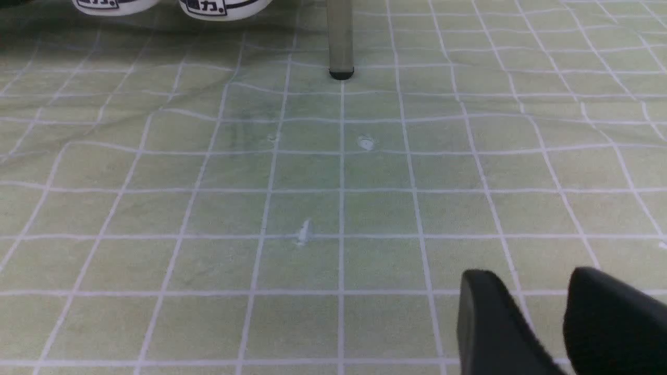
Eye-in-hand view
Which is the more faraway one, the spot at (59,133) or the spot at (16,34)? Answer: the spot at (16,34)
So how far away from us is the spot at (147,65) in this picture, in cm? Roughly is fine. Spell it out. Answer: forty-three centimetres
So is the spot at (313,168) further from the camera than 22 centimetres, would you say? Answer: yes
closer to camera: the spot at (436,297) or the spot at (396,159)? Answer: the spot at (436,297)
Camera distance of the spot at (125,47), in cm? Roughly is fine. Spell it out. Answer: forty-six centimetres
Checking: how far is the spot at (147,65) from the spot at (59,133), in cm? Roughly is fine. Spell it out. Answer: eleven centimetres
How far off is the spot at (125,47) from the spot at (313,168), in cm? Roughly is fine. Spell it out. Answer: twenty-seven centimetres
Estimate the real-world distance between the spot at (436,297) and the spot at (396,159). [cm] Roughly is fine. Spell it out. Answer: eleven centimetres
